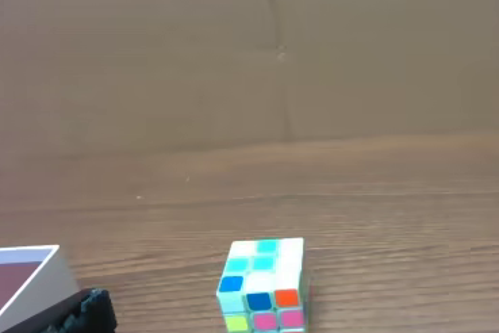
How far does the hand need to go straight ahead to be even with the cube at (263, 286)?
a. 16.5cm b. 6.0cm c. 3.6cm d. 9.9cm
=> a
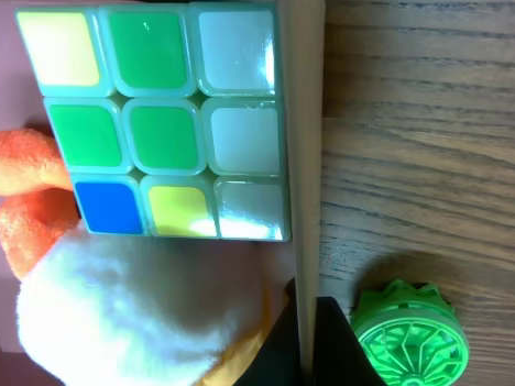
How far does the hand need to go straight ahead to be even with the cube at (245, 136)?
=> 0.7cm
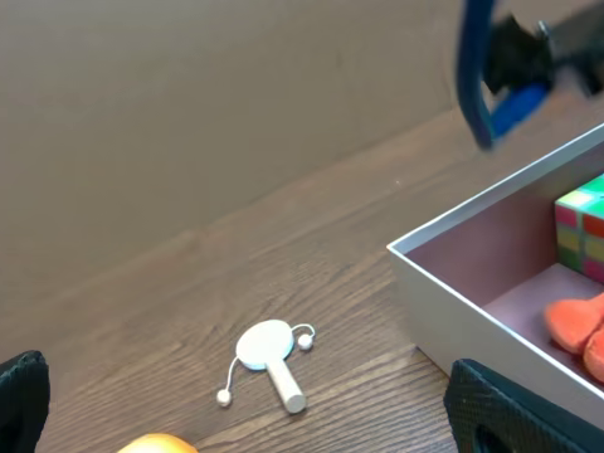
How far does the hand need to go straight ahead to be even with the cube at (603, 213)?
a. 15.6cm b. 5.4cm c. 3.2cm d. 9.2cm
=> a
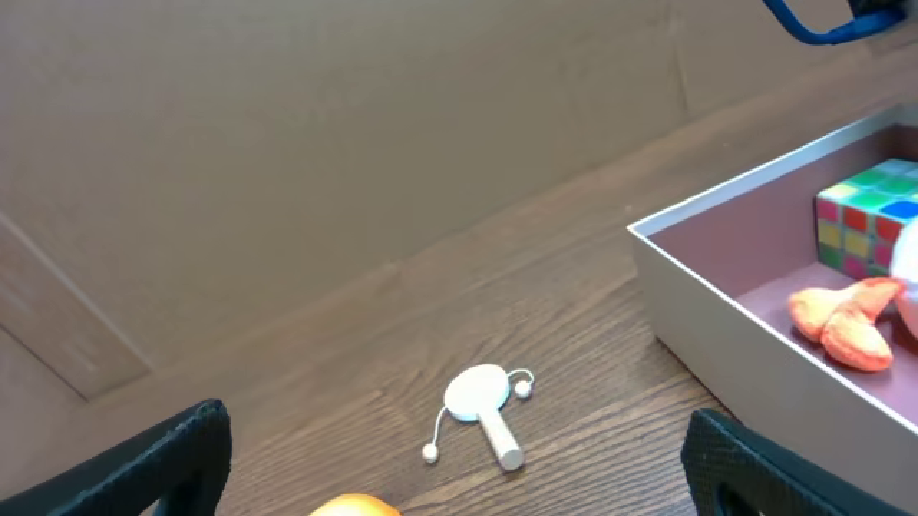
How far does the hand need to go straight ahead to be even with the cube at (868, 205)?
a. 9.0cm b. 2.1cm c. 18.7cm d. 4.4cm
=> c
